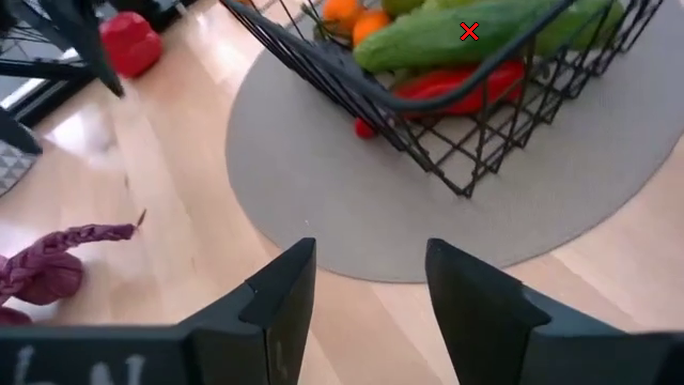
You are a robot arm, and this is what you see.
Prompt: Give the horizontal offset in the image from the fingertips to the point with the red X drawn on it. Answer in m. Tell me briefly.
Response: 0.075m to the right, roughly.

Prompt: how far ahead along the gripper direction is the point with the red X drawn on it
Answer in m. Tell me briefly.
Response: 0.156m or so.

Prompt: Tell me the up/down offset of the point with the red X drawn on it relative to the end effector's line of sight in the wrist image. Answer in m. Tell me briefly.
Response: Jog 0.076m up.

